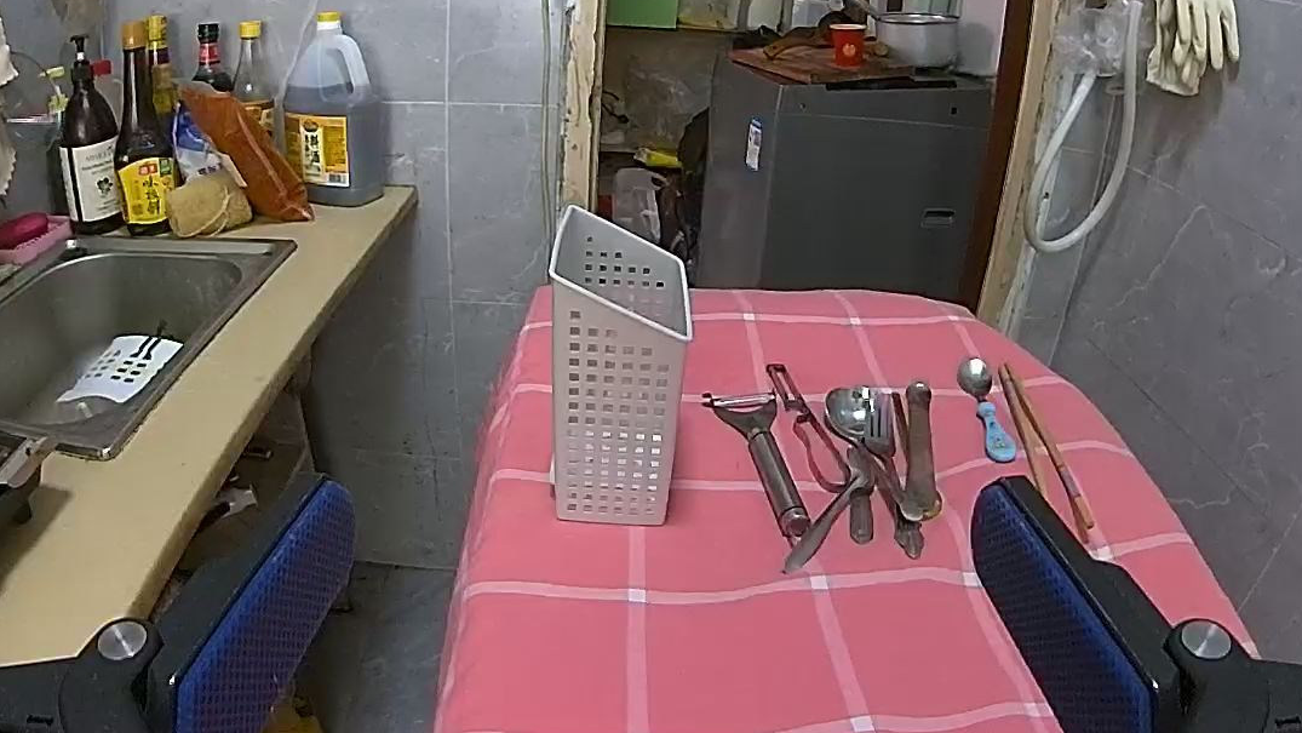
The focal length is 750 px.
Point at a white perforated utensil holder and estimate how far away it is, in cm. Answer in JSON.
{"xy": [619, 382], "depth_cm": 40.1}
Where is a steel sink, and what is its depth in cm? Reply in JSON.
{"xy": [96, 321], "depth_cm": 72.2}
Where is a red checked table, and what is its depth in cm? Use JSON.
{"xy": [738, 710], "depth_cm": 30.4}
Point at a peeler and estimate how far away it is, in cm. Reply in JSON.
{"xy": [764, 448], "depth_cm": 51.1}
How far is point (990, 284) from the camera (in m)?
1.182
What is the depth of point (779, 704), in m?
0.307
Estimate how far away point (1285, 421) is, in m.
0.645
